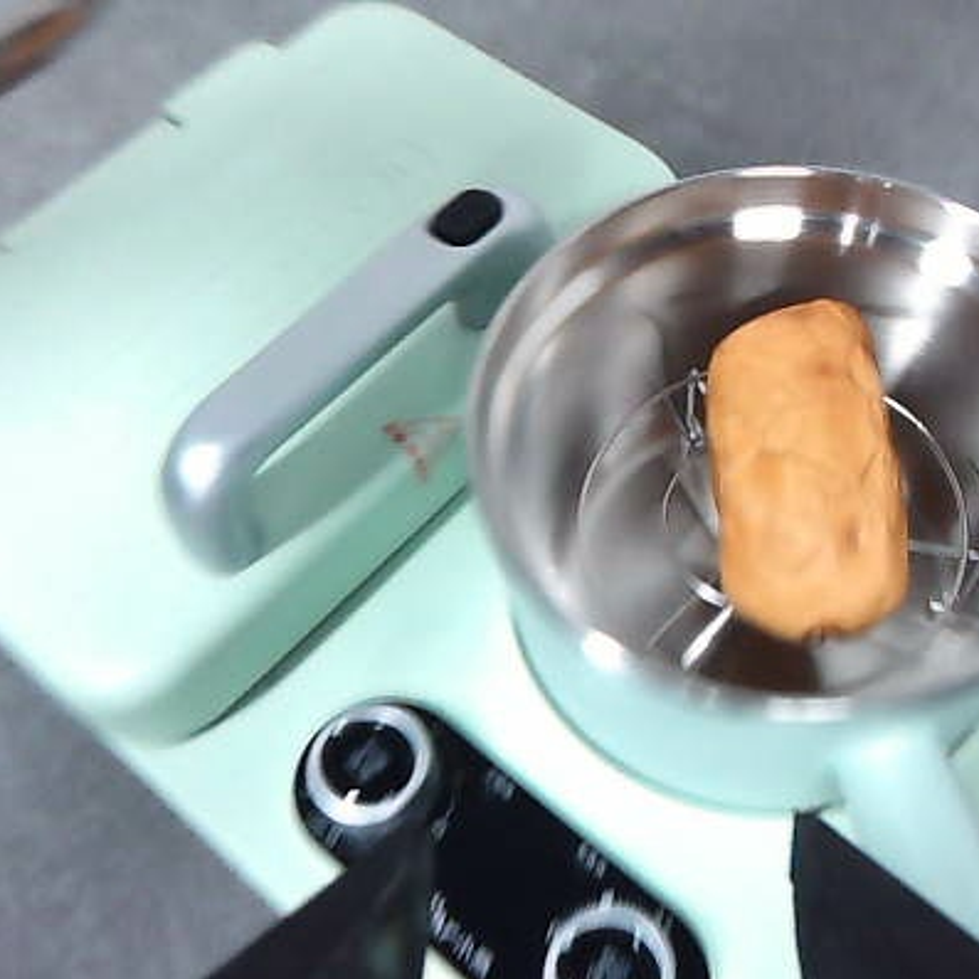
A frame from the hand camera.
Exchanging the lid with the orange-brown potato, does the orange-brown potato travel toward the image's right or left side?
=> Left
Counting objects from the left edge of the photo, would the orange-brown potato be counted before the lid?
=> No
